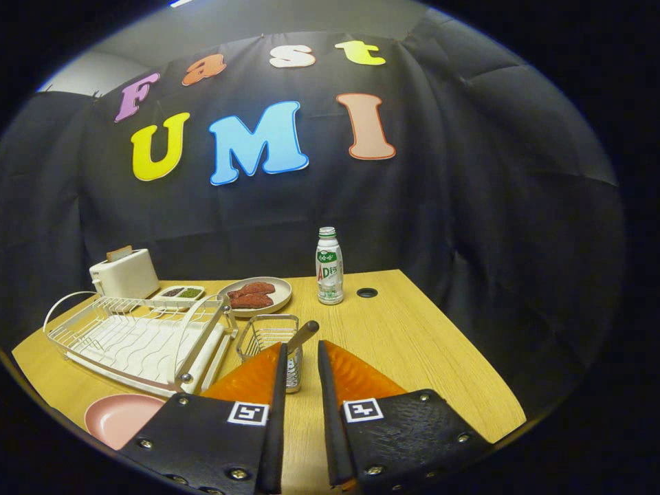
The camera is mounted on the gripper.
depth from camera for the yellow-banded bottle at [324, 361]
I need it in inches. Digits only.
no yellow-banded bottle in this image
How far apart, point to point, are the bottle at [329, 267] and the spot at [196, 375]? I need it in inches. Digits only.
13.7
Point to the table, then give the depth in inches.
[417, 350], 12.1 inches
